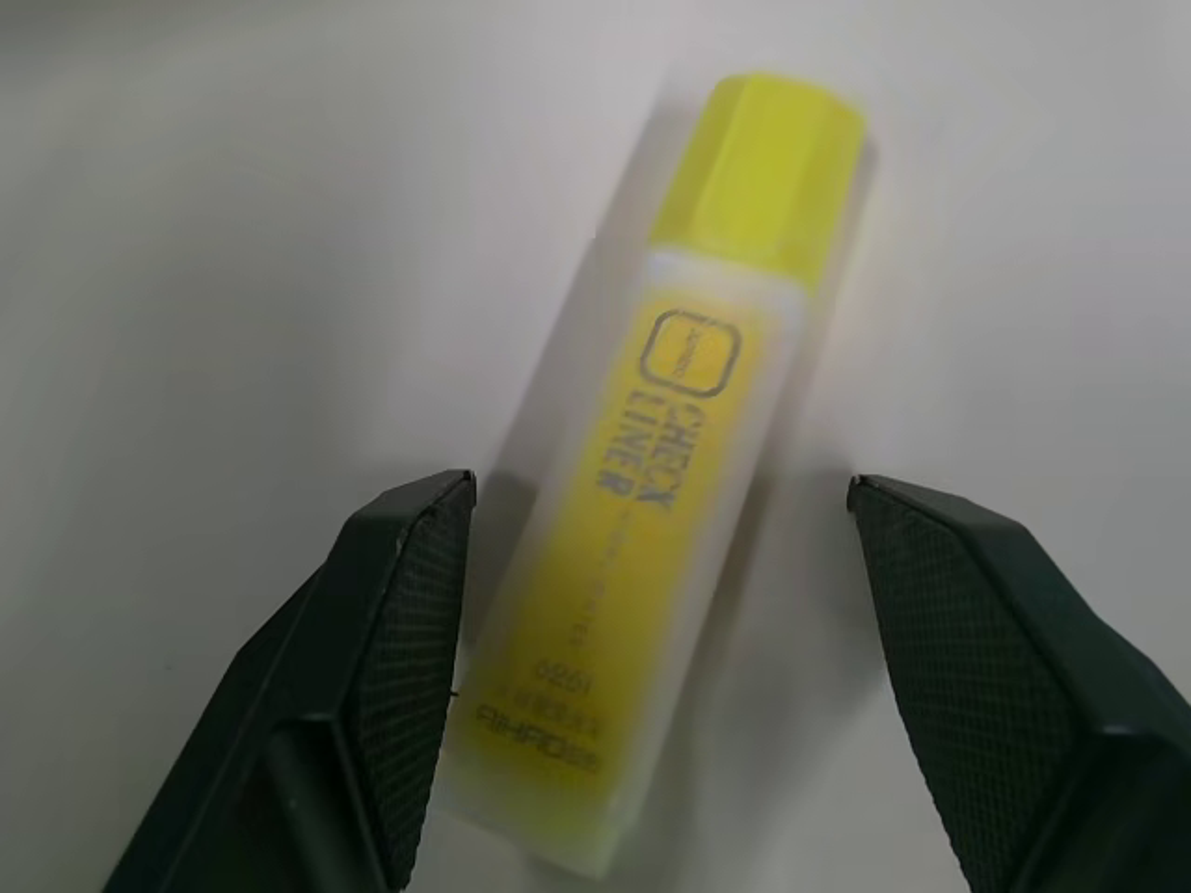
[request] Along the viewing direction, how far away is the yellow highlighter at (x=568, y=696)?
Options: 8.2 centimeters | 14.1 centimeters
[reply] 8.2 centimeters
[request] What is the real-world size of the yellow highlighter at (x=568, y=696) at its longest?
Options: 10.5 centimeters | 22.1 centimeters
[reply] 10.5 centimeters
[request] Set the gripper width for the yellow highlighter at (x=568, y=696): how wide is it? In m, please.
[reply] 0.022 meters
